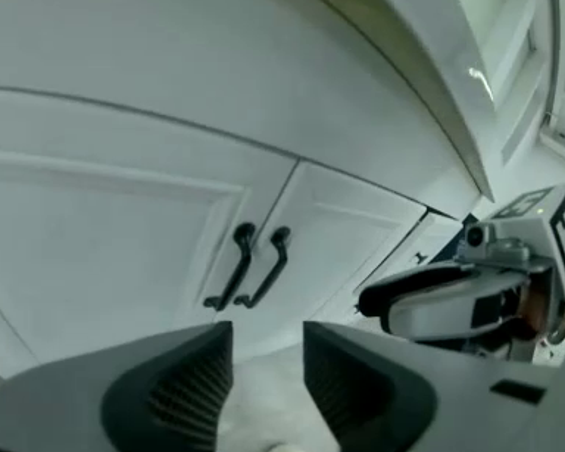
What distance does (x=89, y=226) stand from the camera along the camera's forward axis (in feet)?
0.363

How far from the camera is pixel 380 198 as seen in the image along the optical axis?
0.232 metres

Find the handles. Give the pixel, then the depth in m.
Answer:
[240, 274], 0.189 m

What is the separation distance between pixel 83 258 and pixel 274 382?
0.690m

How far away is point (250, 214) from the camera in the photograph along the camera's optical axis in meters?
0.166

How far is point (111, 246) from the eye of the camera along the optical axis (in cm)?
12.9

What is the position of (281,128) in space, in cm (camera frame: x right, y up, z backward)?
(0.0, 5.9, -12.6)

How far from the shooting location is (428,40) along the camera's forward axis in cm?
8.8

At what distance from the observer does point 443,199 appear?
33.6 centimetres

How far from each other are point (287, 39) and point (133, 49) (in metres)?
0.072

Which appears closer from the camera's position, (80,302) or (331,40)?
(331,40)

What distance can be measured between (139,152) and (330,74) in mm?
115

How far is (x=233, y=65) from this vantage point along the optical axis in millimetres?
90

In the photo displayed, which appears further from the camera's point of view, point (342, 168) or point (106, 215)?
point (342, 168)

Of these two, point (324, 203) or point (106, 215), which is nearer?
point (106, 215)

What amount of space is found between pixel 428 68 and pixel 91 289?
29.8cm

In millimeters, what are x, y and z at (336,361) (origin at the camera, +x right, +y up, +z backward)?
(20, -50, -74)

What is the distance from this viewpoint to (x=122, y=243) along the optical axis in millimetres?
131
